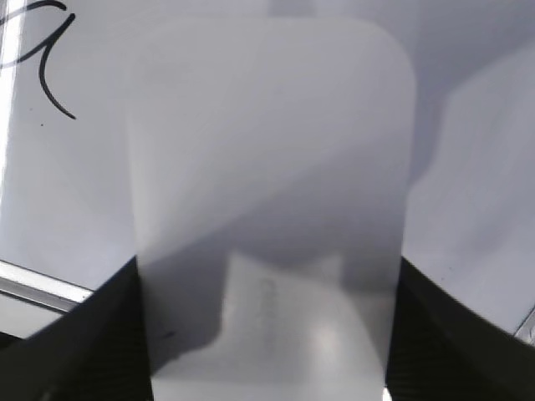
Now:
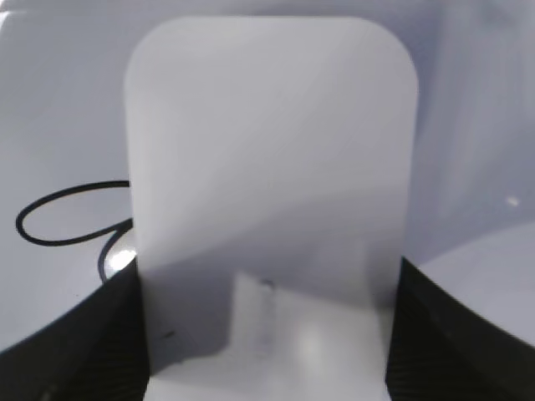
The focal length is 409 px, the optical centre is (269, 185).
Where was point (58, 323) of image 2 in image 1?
on the gripper
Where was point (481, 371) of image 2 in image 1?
on the gripper
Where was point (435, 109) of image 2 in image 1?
out of view
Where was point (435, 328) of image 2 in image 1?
on the gripper
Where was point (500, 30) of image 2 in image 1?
out of view
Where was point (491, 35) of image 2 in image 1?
out of view
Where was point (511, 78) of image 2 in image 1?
out of view
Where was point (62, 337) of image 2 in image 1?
on the gripper
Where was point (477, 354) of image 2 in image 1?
on the gripper
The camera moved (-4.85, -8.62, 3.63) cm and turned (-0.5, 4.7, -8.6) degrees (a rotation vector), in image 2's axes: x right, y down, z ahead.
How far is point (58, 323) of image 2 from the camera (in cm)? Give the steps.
Match in image 1: it moves with the camera, so can't triangulate
Estimated depth ~ 7.9 cm
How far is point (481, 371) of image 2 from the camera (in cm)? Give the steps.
Match in image 1: it moves with the camera, so can't triangulate
Estimated depth ~ 6.5 cm
